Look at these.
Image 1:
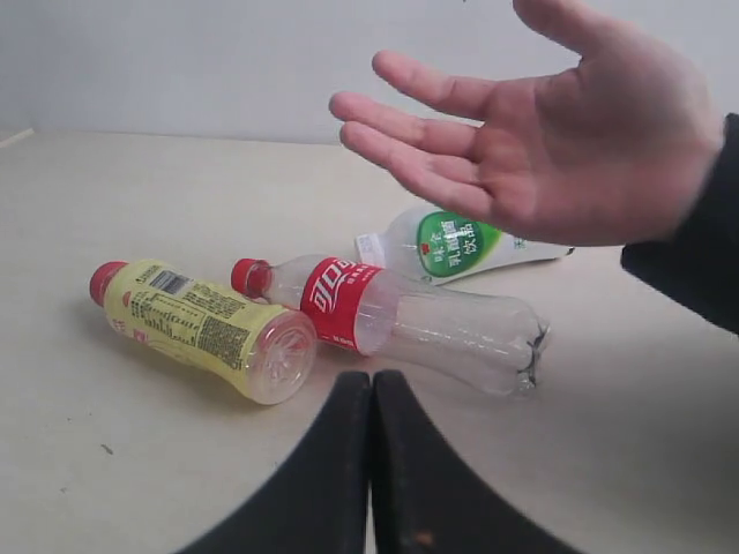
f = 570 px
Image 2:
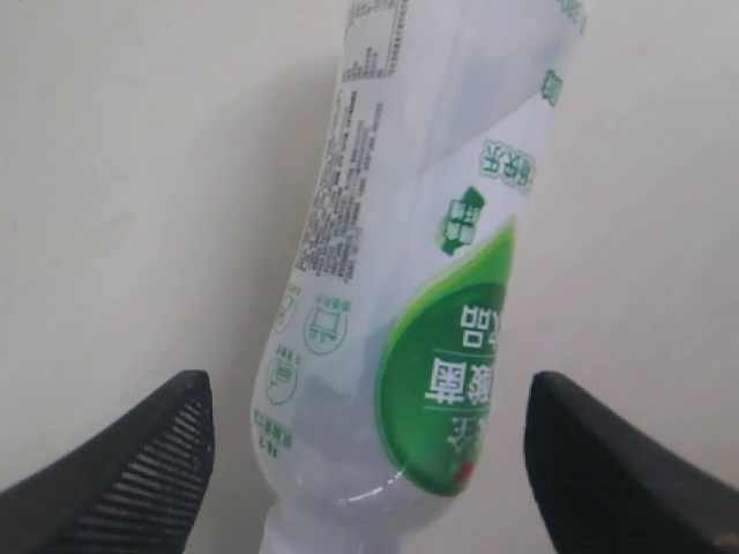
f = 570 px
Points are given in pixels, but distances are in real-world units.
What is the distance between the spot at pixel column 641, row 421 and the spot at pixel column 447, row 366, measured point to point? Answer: approximately 8.9 centimeters
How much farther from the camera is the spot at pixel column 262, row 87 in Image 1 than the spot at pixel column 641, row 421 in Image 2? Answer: 57.6 centimeters
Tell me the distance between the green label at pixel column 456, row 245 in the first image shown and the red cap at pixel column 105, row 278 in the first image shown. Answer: approximately 27.6 centimeters
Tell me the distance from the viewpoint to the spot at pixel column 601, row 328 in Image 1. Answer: approximately 40.8 centimeters
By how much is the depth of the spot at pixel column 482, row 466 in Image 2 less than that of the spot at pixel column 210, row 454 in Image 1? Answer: 17.3 centimeters
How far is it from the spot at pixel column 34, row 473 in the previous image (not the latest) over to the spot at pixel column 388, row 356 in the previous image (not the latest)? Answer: approximately 24.0 centimeters
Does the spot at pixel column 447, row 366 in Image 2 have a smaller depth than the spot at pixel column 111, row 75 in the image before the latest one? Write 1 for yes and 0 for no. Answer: 1
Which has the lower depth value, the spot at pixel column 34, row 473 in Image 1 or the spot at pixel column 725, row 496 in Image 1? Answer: the spot at pixel column 725, row 496 in Image 1
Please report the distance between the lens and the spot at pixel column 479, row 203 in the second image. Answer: approximately 13.1 centimeters
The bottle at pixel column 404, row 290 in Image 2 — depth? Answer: approximately 12.9 centimeters
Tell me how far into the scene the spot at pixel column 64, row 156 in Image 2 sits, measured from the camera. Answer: approximately 20.7 centimeters
